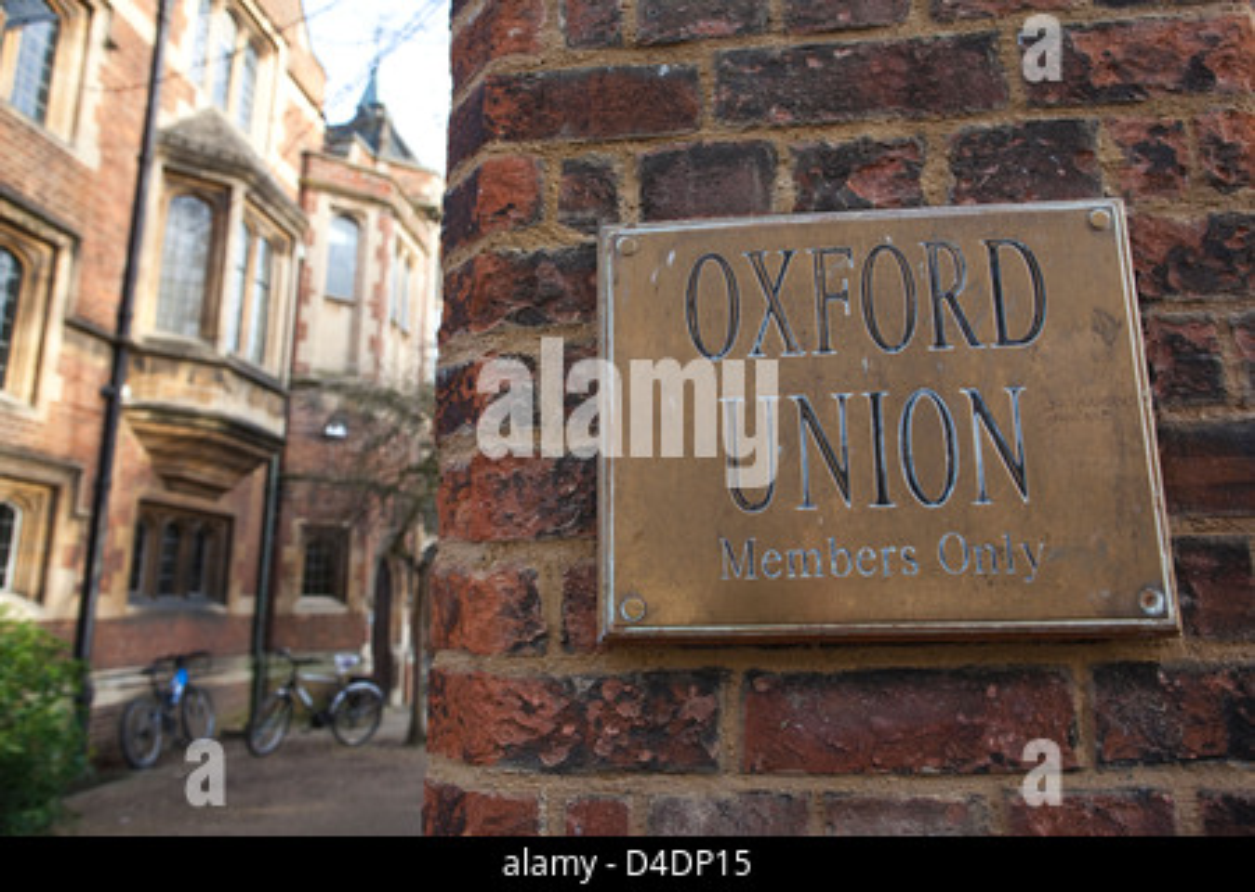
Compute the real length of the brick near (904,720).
8.4 inches

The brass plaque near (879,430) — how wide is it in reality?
14.3 inches

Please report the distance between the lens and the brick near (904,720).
29.5 inches

